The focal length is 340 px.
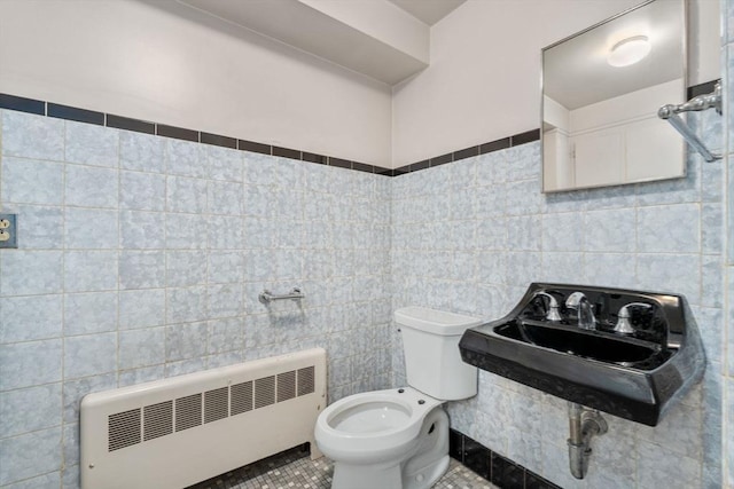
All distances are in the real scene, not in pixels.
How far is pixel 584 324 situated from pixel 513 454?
2.39 feet

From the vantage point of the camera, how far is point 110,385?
1347 mm

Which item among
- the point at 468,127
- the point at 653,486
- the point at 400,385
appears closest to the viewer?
the point at 653,486

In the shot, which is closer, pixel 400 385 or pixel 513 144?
pixel 513 144

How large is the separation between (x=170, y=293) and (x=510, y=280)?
4.91ft

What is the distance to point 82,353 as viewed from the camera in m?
1.29

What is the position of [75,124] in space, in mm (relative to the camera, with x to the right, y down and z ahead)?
(-1100, -454, 1289)

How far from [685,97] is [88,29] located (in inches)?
83.8

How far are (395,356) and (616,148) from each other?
1.58m

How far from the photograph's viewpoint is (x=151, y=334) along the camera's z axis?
143cm

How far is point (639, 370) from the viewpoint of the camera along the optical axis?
83 centimetres

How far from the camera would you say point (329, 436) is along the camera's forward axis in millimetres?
1358

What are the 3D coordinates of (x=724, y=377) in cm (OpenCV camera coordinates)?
(55, 20, 52)

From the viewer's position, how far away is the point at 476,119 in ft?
5.69

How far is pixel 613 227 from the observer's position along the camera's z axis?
1244 mm

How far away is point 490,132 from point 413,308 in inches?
39.4

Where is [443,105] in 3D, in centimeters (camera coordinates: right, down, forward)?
(43, -78, 191)

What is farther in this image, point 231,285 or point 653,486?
point 231,285

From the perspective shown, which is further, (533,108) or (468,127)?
(468,127)

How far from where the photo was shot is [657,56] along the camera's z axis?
3.77 ft

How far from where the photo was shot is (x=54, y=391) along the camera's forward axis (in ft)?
4.10

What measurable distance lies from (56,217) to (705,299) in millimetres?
2201

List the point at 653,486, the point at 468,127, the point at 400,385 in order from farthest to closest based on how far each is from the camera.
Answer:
the point at 400,385, the point at 468,127, the point at 653,486
